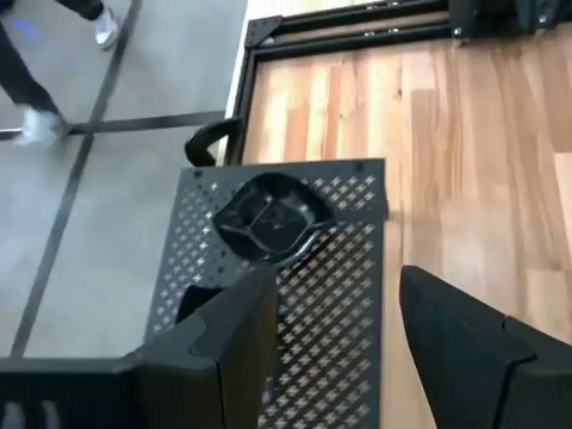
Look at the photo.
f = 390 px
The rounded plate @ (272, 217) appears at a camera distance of 34.2 cm.
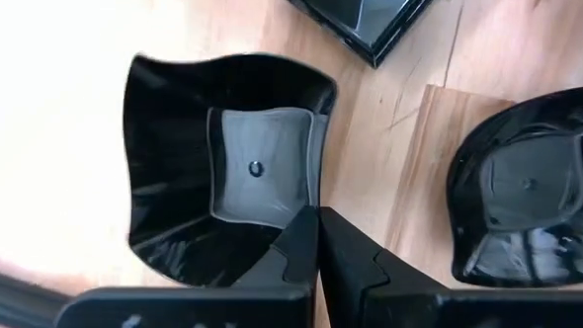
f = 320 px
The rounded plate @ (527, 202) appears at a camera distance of 14.7 cm.
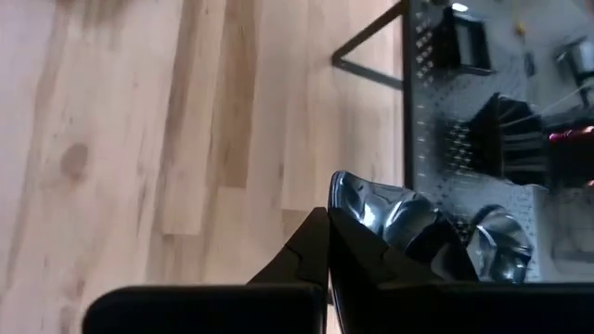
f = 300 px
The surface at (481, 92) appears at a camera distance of 33.8 cm.
